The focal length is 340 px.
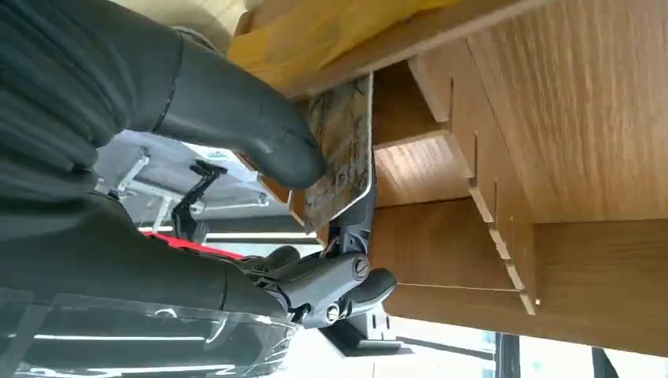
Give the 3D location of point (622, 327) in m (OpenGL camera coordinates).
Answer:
(0.145, -0.068, -0.169)

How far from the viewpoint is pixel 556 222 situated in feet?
0.67

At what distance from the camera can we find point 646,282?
0.17 metres

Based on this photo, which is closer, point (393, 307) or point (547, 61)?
point (547, 61)

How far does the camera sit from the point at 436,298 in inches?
9.15

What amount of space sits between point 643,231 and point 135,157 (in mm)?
3175

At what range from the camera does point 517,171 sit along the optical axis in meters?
0.18

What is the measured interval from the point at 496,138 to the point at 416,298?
5.22 inches

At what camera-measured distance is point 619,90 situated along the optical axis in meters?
0.13

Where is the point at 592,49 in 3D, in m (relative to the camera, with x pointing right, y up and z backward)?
(0.094, 0.052, -0.123)

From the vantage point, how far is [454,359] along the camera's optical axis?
11.510ft

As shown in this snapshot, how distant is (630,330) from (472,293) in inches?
3.07

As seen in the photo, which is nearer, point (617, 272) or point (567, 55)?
point (567, 55)

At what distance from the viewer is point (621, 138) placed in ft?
0.48

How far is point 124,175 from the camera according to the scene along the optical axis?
3.08 m

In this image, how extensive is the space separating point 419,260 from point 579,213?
9.4cm

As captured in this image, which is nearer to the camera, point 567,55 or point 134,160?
point 567,55

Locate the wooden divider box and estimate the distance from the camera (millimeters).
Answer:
(504,157), 164 millimeters
